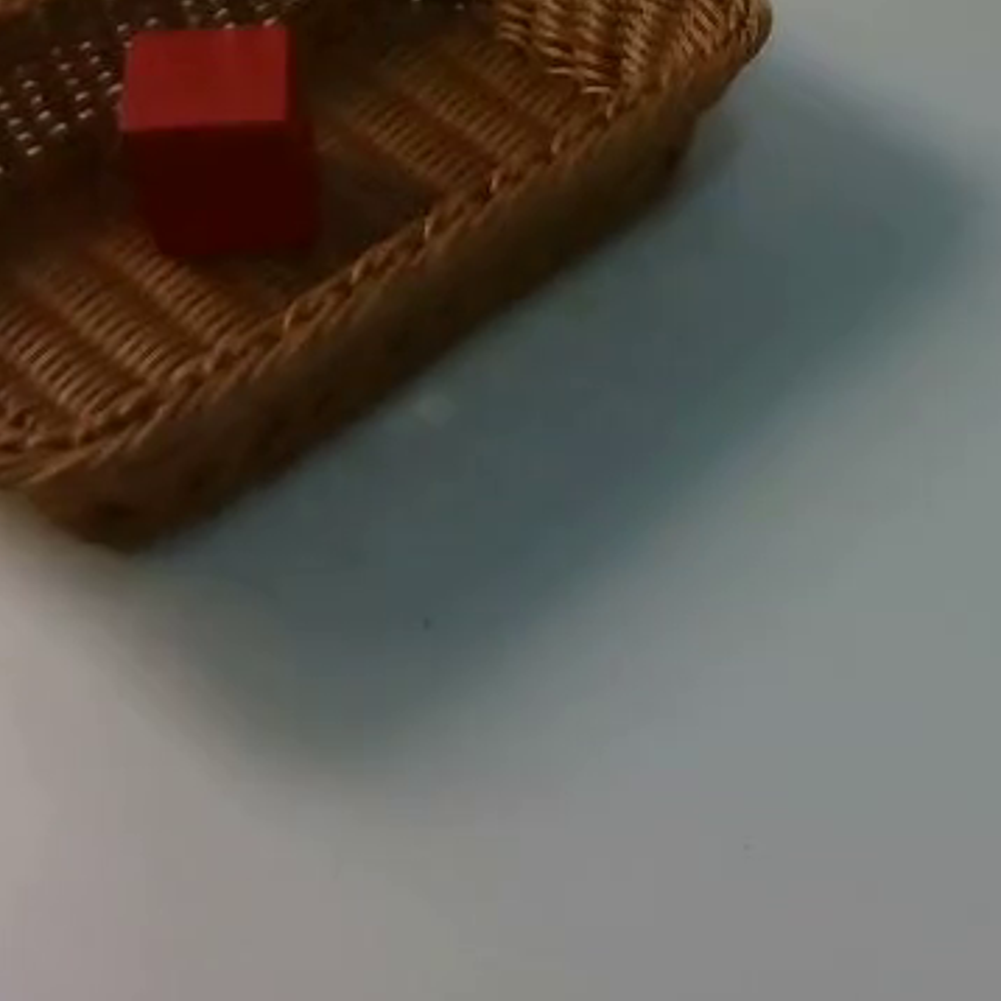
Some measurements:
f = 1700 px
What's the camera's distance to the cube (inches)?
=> Depth: 21in.
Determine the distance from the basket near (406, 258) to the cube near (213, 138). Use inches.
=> It's about 4in.
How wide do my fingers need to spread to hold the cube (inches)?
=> Maybe 2in.
